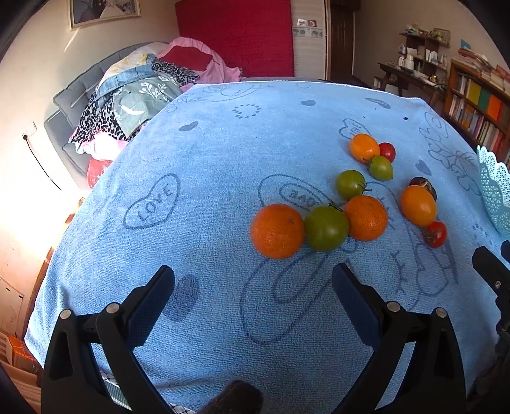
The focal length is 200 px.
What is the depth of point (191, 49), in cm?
134.6
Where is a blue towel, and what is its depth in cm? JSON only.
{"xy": [229, 150], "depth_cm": 23.7}
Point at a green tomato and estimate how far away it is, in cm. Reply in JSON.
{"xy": [326, 226], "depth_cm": 12.9}
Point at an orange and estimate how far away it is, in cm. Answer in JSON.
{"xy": [277, 231], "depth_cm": 12.3}
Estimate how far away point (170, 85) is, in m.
0.85
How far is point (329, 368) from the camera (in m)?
0.09
